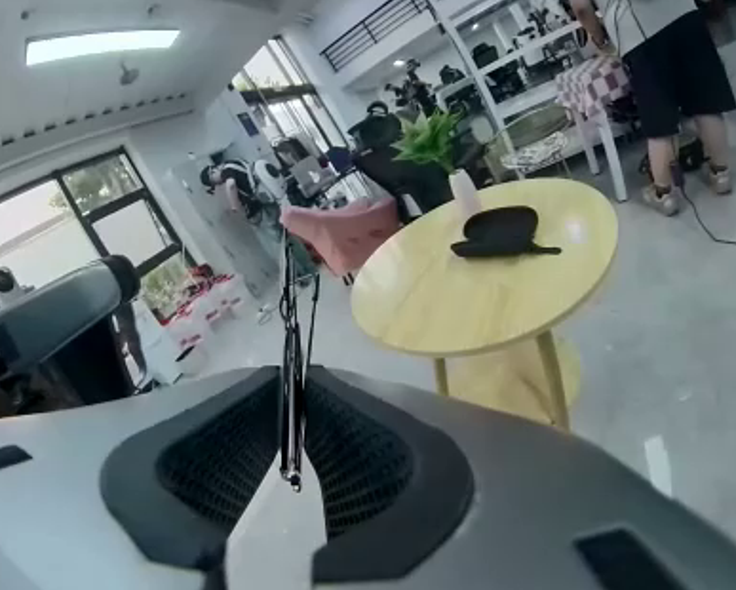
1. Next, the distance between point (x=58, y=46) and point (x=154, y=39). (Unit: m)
approx 0.762 metres
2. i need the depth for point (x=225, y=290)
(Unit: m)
Looks like 2.887 metres.
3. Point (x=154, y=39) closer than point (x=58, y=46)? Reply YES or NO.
NO
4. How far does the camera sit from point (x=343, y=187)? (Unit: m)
Looks like 4.558 metres.
